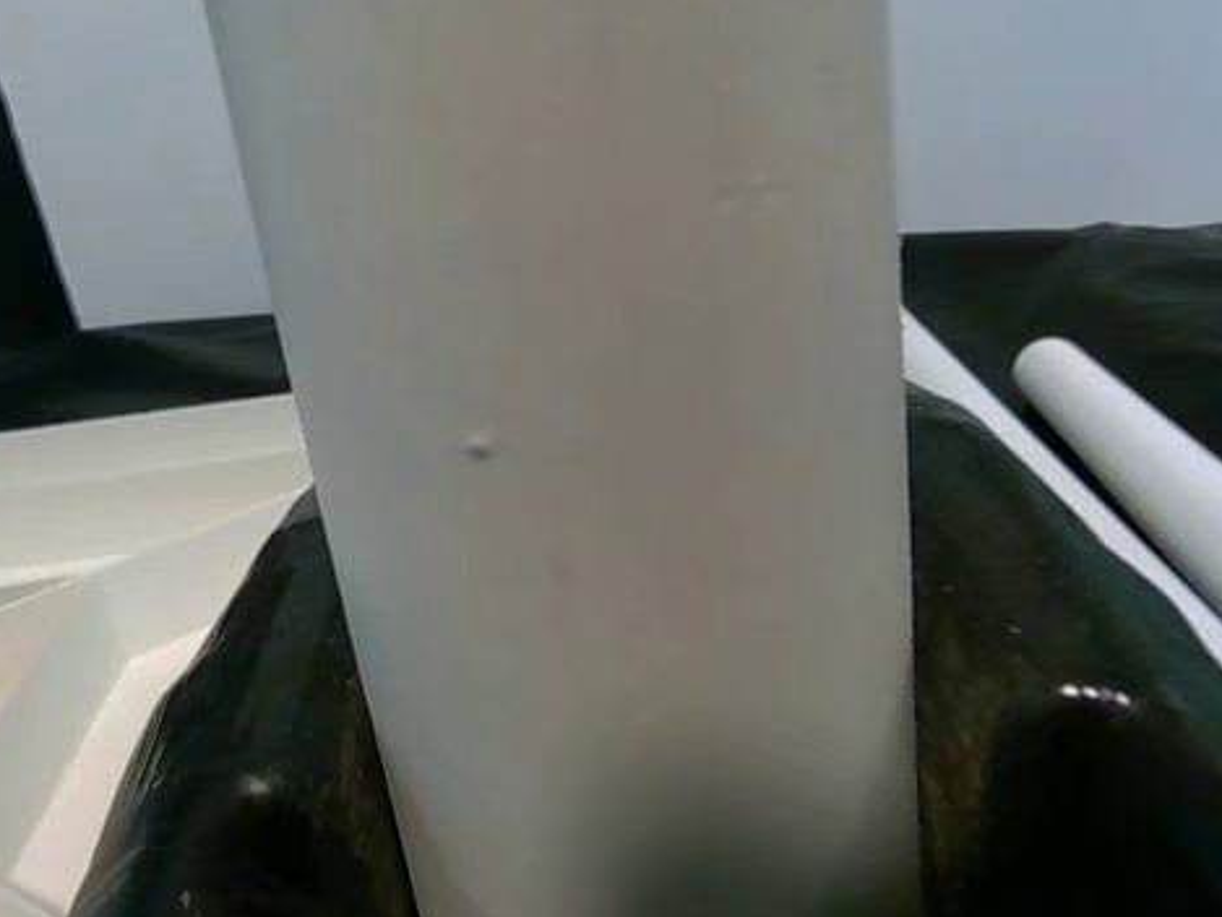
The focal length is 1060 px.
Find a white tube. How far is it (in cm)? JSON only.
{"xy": [611, 209], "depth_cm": 5.3}
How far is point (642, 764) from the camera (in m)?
0.058
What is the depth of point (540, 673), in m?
0.057
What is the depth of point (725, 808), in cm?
5.9
